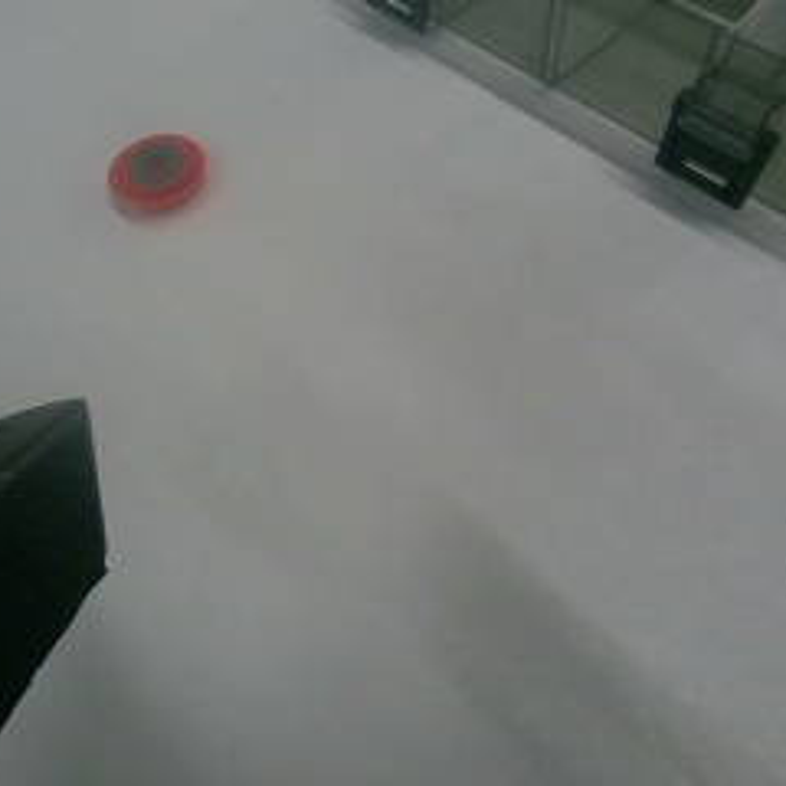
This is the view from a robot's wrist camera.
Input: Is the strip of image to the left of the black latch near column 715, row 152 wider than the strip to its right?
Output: Yes.
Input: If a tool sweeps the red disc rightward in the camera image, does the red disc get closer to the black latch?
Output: Yes.
